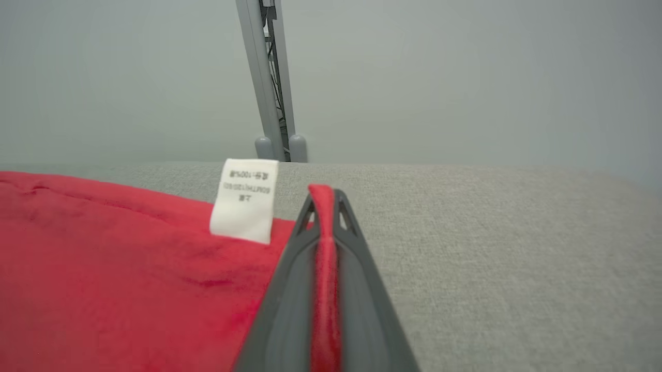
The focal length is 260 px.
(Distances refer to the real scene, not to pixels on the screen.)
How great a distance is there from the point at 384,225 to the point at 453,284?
0.063 meters

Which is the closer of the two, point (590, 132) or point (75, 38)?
point (75, 38)

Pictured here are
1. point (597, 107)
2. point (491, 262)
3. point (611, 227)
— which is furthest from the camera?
point (597, 107)

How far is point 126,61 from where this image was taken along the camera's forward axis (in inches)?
19.02

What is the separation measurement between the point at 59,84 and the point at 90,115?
0.080 meters

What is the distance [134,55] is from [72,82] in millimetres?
174

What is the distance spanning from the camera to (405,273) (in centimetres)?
16.6

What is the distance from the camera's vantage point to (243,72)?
49.1 cm

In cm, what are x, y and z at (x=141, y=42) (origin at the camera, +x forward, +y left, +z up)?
(46.1, 35.3, 26.5)

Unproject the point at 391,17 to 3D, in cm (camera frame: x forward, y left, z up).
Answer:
(42.3, -10.3, 28.0)

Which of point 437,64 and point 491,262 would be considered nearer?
point 491,262

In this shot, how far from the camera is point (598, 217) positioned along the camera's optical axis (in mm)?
207

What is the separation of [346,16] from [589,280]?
463 mm

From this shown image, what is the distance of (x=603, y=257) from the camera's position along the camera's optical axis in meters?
0.174

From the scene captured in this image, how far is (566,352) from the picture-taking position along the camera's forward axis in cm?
12.7

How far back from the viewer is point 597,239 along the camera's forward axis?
18.7cm

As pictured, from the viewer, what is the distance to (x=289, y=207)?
0.218m

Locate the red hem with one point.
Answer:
(324, 268)
